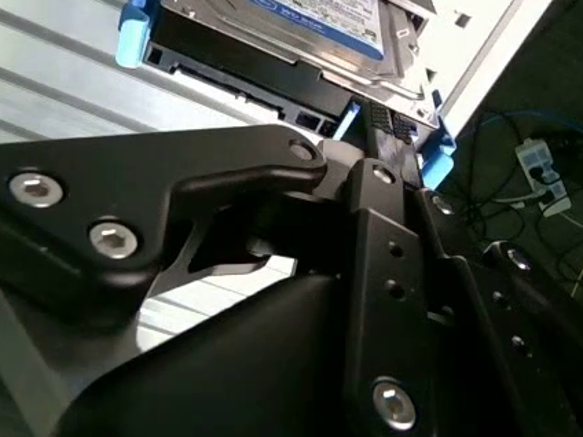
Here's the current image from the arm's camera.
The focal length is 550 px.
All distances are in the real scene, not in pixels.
### Compute the norm of the vector from pixel column 499, row 19 to pixel column 120, row 256.
I get 30.6 centimetres.

### Compute the norm of the vector from pixel column 22, row 220 to pixel column 378, row 396.
I get 4.9 centimetres.

### Compute the norm of the vector from pixel column 175, row 197 to pixel column 193, row 17.
I get 10.0 centimetres.

### Which sits closer to the camera, pixel column 175, row 197 or pixel column 378, row 396, in this frame?
Should be pixel column 378, row 396.

### What's the distance from my viewpoint to pixel column 85, row 28?
Depth: 33.6 centimetres.

### What's the depth to pixel column 22, row 220?
It's about 7.1 centimetres away.

